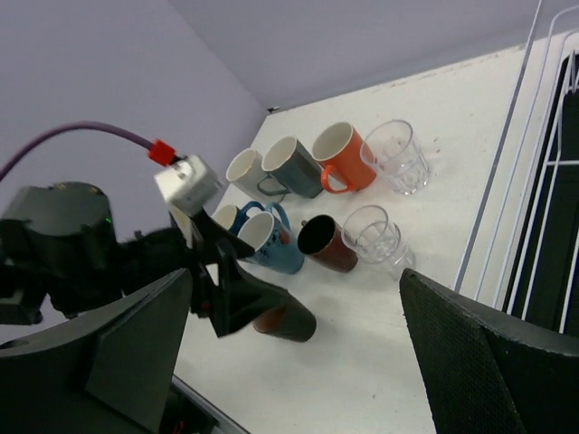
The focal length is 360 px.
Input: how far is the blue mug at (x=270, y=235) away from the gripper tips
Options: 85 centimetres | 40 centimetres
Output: 40 centimetres
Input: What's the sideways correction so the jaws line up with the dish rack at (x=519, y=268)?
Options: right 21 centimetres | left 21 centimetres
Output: right 21 centimetres
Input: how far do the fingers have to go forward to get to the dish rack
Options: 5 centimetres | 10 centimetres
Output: 10 centimetres
